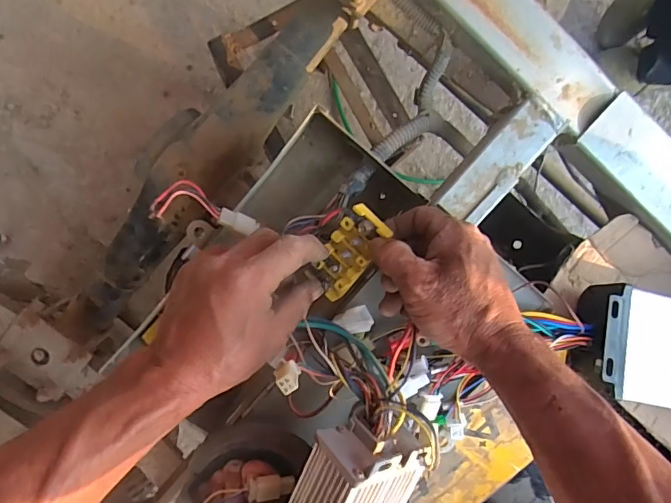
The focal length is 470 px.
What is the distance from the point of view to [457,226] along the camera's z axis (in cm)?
32.8

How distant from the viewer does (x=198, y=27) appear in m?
0.98

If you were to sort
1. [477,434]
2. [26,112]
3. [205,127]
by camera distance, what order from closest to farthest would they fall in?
[477,434], [205,127], [26,112]

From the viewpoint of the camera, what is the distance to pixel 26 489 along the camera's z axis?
24.7 centimetres

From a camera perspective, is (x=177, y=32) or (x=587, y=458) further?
(x=177, y=32)

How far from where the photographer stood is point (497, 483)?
437 millimetres

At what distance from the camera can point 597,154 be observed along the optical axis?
37.6 cm

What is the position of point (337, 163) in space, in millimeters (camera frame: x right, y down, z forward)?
(2, -89, 475)

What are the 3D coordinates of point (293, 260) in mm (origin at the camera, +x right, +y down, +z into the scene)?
(-29, 6, 329)

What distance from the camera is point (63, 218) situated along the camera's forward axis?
929 mm

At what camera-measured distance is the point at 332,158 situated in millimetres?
475

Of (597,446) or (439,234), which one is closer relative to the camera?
(597,446)

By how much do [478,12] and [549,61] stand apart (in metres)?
0.07

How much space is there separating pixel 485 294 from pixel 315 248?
125 millimetres

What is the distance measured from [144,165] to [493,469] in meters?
0.51

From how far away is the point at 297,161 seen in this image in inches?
18.56

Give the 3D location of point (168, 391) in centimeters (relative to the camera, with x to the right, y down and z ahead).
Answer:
(-10.4, 8.7, 29.6)

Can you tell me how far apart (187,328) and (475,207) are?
242 millimetres

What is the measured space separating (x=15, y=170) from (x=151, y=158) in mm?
525

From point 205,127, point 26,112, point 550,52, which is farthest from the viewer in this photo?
point 26,112

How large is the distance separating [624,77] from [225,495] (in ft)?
3.67

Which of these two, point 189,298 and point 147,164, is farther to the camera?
point 147,164

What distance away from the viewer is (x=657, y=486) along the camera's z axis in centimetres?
22.8
